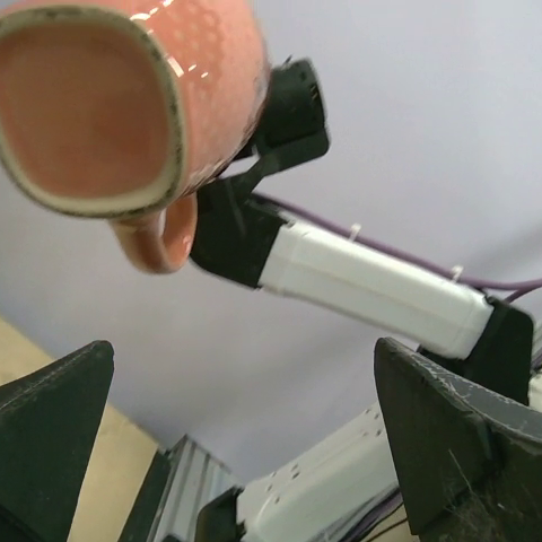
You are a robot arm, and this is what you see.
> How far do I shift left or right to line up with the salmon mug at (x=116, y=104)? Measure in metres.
0.022 metres to the left.
